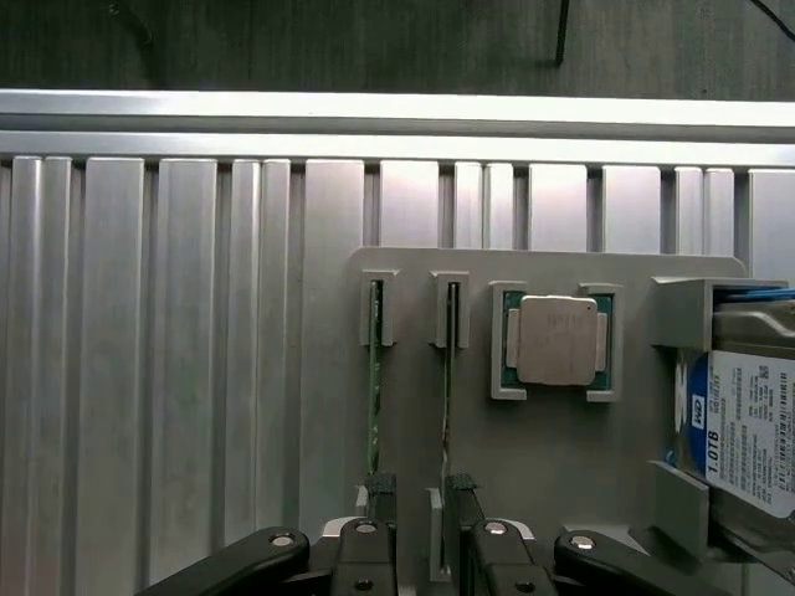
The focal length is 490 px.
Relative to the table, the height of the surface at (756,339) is 6.9 centimetres.
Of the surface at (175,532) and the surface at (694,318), the surface at (175,532) is lower.
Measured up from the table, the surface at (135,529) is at 0.0 centimetres.
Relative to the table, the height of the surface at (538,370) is 2.2 centimetres.
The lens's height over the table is 26.0 centimetres.
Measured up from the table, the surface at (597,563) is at 16.5 centimetres.
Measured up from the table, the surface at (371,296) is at 3.0 centimetres.
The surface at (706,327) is 4.5 centimetres above the table.
